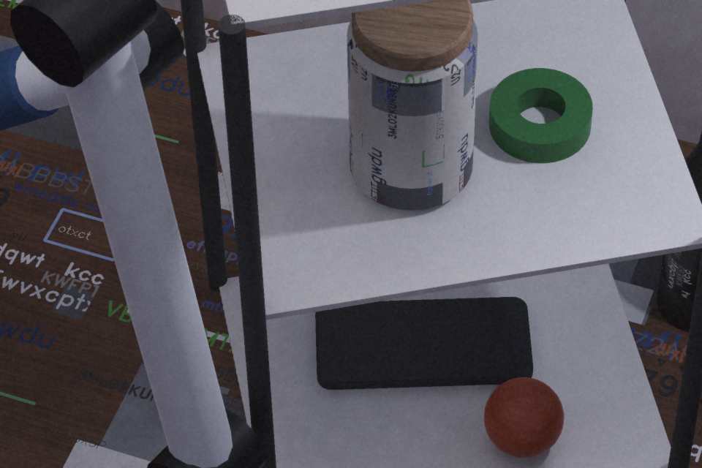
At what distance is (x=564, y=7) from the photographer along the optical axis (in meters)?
1.64

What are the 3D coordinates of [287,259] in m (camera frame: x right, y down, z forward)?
(-0.041, 0.016, 1.505)

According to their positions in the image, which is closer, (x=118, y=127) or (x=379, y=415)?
(x=118, y=127)

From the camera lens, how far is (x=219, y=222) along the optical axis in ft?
5.79

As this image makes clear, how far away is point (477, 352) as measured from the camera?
5.802 ft

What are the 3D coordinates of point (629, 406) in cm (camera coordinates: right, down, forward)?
(20.5, 12.6, 174.6)

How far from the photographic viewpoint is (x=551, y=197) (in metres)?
1.53

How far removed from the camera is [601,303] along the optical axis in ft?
5.93

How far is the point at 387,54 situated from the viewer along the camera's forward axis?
4.658 ft

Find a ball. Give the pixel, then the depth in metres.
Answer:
(523, 417), 1.677 metres

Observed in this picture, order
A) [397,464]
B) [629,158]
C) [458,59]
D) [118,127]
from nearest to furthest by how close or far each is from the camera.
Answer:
[118,127] → [458,59] → [629,158] → [397,464]

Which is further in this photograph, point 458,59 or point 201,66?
point 201,66

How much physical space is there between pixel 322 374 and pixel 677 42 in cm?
49.4

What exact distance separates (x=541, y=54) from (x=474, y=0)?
1.593 feet

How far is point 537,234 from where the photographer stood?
59.66 inches

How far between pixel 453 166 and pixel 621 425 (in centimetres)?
32.3

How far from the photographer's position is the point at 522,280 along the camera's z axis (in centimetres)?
182.1

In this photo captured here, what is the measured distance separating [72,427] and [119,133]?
503 mm
